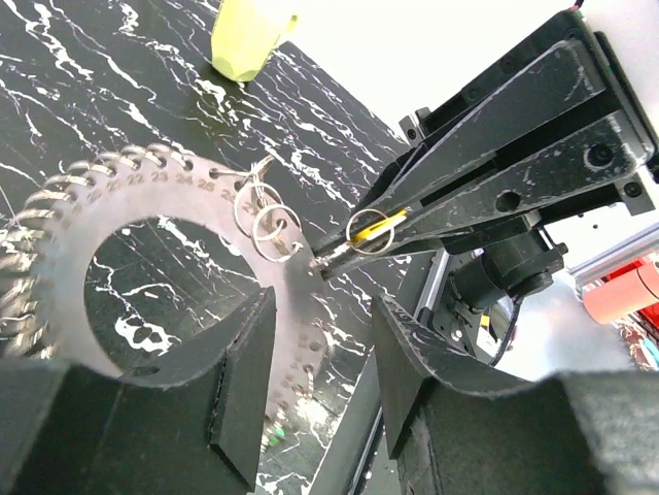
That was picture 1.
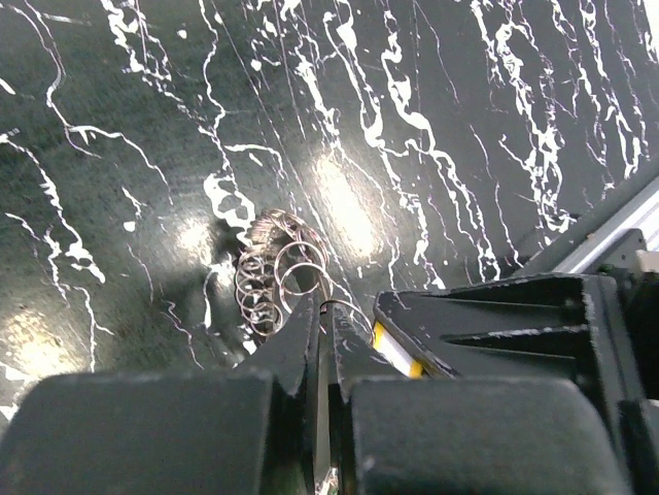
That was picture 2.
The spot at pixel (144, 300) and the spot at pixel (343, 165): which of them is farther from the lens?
The spot at pixel (343, 165).
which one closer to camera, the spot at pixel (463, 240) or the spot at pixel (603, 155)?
The spot at pixel (463, 240).
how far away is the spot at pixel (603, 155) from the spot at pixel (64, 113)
51.8cm.
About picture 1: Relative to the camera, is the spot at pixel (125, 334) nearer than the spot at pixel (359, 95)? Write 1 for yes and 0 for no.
1
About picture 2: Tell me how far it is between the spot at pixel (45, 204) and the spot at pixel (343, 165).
19.2cm.
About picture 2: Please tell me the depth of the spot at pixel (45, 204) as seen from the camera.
22.2cm.
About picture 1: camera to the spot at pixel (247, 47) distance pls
51.0cm.
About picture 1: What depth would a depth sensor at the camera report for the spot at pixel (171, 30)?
54.7cm.
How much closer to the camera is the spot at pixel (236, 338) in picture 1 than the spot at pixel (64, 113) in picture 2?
13.2cm.
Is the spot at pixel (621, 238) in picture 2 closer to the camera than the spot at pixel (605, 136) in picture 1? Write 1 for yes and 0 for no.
0
